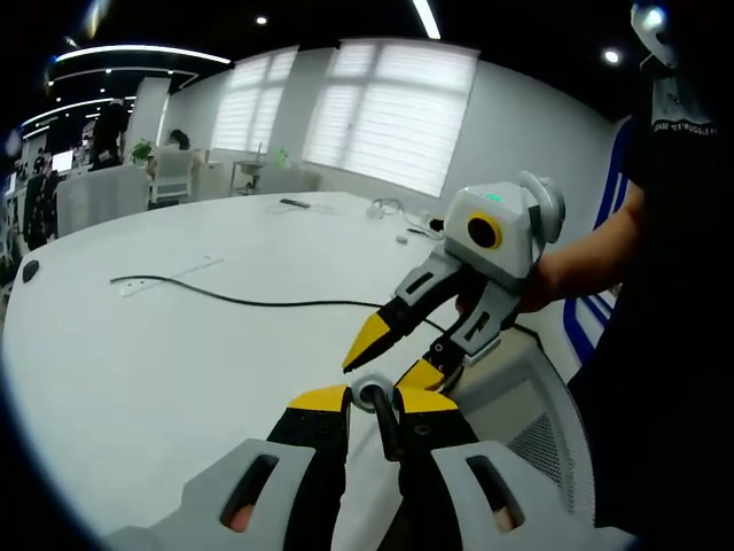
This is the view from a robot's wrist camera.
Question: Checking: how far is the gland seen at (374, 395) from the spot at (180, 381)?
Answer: That's roughly 29.6 cm.

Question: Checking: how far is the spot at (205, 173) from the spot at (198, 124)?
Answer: That's roughly 233.4 cm.

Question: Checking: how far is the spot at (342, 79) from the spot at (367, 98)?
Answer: That's roughly 49.6 cm.

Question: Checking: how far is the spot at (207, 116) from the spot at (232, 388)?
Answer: That's roughly 553.0 cm.

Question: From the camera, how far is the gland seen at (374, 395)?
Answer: Roughly 11.4 cm.

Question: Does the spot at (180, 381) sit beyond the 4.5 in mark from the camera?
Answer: Yep

